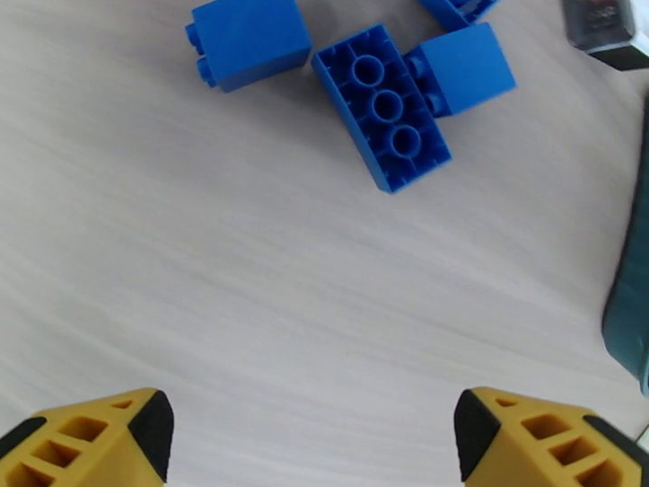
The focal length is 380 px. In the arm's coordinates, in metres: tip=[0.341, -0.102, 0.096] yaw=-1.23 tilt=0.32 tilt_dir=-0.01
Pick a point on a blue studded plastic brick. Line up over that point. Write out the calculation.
Blue studded plastic brick: pixel (363, 75)
Spot straight below the gripper: (283, 307)
Error right in the picture ≈ 0.030 m
Error up in the picture ≈ 0.103 m
Picture right, in the arm's axes = (cos(yaw), sin(yaw)) = (cos(-1.23), sin(-1.23)) = (0.334, -0.942)
Picture up, in the arm's axes = (-sin(yaw), cos(yaw)) = (0.942, 0.334)
Move = error right × picture right + error up × picture up = 0.030 × (0.334, -0.942) + 0.103 × (0.942, 0.334) = (0.107, 0.006) m
Goal = tip + move = (0.341, -0.102) + (0.107, 0.006) = (0.448, -0.096) m
Length of the move = √(0.107² + 0.006²) = 0.107 m
Already lined up (within 0.02 m)? 0.107 ≥ 0.02, so no
